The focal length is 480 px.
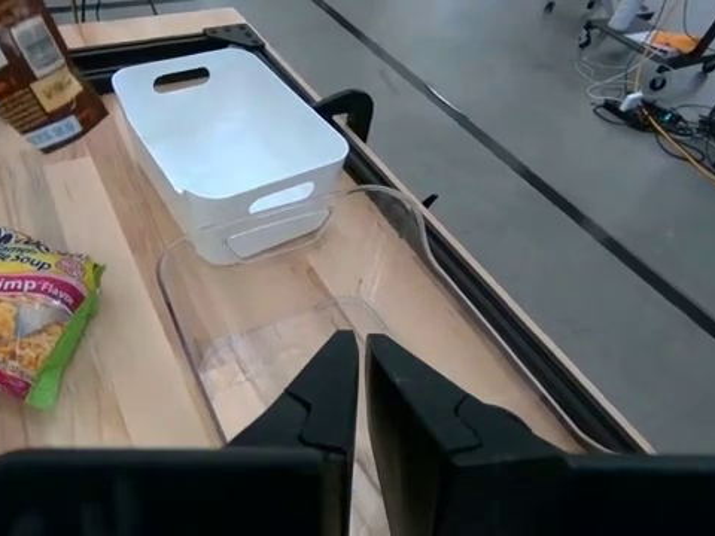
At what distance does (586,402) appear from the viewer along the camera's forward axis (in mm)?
354

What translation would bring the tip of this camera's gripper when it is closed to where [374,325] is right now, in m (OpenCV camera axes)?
(0.012, 0.026, 0.276)

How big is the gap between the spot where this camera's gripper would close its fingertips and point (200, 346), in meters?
0.27

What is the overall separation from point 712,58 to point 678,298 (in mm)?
1927

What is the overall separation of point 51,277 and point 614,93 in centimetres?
307.5

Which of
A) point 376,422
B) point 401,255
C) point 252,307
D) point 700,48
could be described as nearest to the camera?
point 376,422

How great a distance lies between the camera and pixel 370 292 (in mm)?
406

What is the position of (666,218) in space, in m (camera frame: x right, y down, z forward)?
(1.260, -0.203, 2.087)

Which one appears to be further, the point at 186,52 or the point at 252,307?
the point at 186,52

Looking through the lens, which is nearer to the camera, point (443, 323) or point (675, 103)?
point (443, 323)

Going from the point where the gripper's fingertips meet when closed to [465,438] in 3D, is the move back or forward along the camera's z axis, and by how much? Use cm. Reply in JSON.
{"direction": "back", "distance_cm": 4.8}

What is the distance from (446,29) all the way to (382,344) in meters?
3.35

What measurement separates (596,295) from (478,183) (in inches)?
24.74

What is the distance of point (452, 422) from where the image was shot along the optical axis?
6.6cm

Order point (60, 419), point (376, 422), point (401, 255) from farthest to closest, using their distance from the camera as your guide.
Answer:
point (401, 255), point (60, 419), point (376, 422)

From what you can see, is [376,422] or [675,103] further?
[675,103]

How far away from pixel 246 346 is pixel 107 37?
48.2 cm

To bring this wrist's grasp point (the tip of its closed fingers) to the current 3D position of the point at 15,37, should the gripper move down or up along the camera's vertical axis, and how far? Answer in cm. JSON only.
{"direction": "up", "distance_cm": 14.2}

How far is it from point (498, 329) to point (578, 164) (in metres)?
2.12

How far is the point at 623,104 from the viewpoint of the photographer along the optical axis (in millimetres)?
2559

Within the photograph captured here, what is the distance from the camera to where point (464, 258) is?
425 millimetres

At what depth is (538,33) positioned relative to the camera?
3.21 meters

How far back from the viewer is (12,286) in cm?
29.3

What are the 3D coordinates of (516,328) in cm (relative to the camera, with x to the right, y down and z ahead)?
(12.2, 4.7, 38.8)

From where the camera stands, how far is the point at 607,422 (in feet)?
1.14

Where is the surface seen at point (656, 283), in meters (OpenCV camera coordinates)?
(1.060, 0.057, 1.814)

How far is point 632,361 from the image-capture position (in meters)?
1.56
